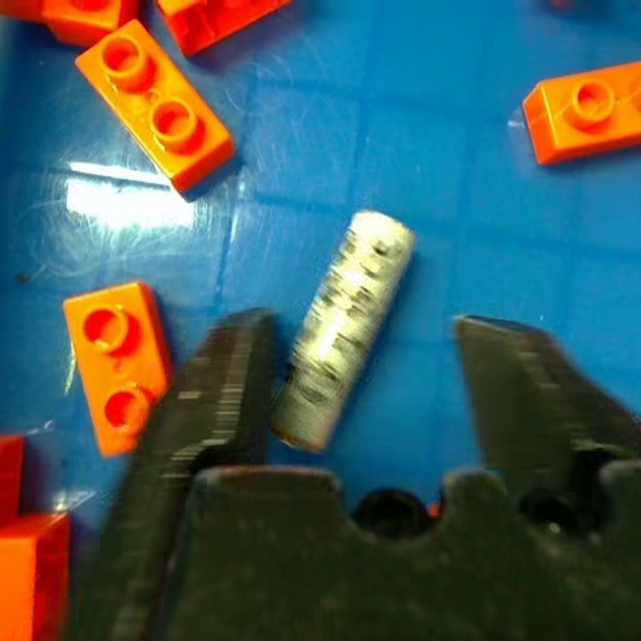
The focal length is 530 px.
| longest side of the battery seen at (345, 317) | 2 inches |
